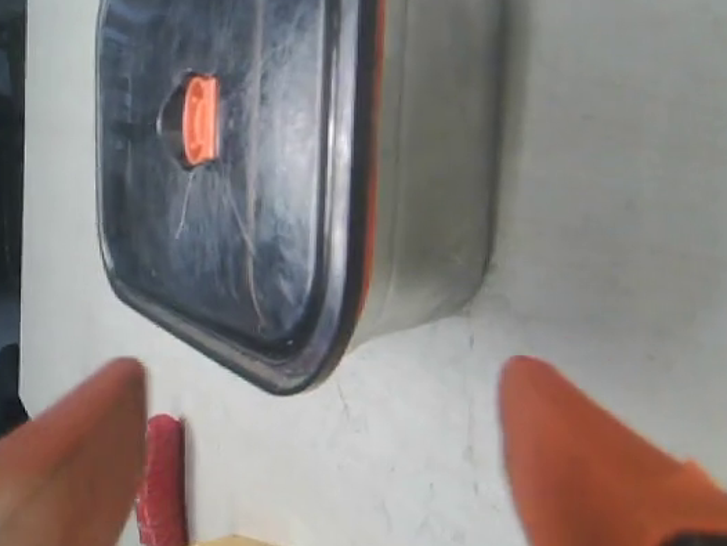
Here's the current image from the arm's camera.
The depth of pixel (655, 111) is 7.0 inches.
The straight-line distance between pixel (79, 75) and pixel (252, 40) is 20.9 inches.
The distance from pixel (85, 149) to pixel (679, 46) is 23.0 inches.
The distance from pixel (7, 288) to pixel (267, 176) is 80.7 inches.
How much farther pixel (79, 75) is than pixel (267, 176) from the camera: 18.0 inches.
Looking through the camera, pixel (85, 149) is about 25.2 inches away.
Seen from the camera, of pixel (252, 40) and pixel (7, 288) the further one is pixel (7, 288).
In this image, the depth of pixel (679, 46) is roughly 6.7 inches.
